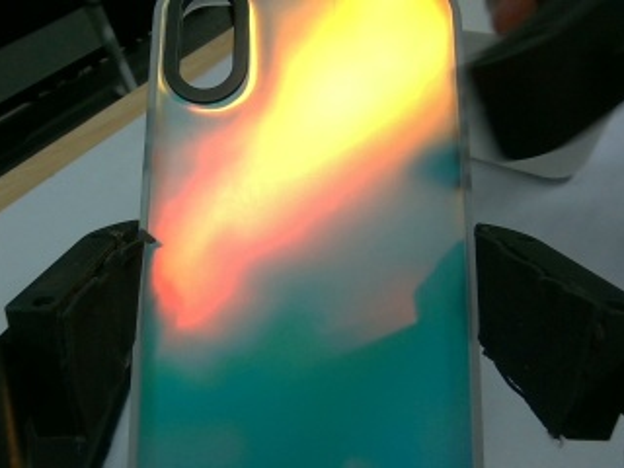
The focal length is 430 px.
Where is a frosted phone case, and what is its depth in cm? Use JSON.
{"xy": [301, 371], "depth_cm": 8.0}
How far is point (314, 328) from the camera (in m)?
0.081
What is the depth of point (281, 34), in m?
0.090
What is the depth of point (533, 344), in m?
0.072
